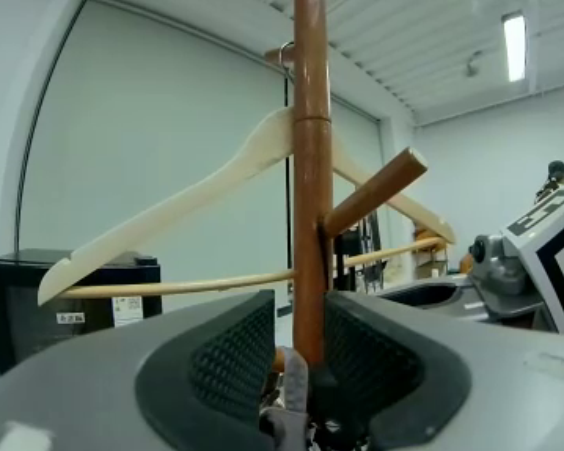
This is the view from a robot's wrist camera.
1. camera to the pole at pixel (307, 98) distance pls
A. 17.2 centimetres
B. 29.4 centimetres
A
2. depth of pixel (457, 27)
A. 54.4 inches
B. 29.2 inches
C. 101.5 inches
A
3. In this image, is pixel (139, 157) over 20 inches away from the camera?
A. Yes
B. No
A
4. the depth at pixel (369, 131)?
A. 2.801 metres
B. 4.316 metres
A
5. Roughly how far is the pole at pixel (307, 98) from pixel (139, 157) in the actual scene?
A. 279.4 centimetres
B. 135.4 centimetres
B
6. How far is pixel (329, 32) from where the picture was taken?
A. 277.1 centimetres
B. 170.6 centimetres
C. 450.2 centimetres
B
